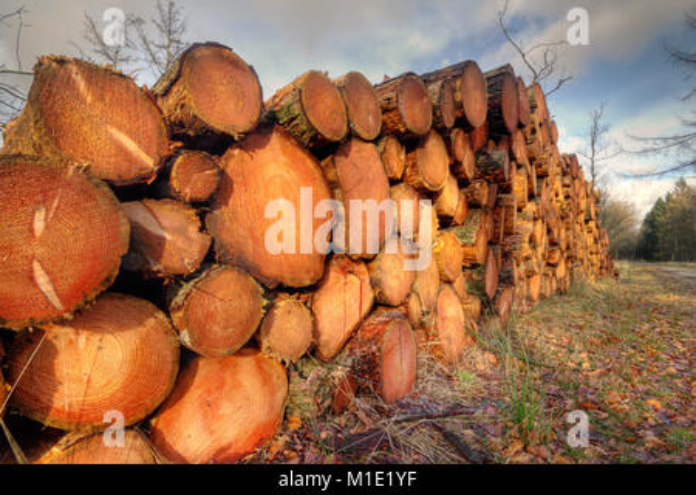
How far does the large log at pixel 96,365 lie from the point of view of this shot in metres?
0.786m or so.
